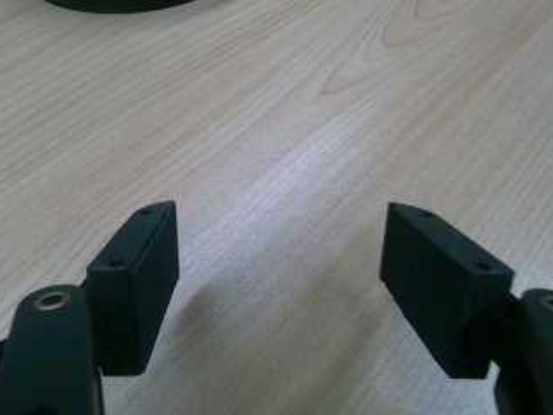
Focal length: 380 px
[request] What is the depth value of the surface at [106, 203]?
[reply] ~5.1 in
[request] Estimate how far from the lens the surface at [479, 267] is.
[reply] ~2.8 in
[request] How far does the camera sit from the surface at [208, 132]?
[reply] ~5.9 in
[request] Does the camera see the surface at [503, 322] from a shorter distance than the surface at [521, 113]? Reply YES or NO.
[reply] YES
[request] Distance of the surface at [192, 319] from the lens?
[reply] ~4.3 in
[request] How far back from the lens is the surface at [168, 367]?
[reply] ~4.0 in
[request] How far is the surface at [192, 319] located from the surface at [479, 267]?
[reply] ~3.0 in
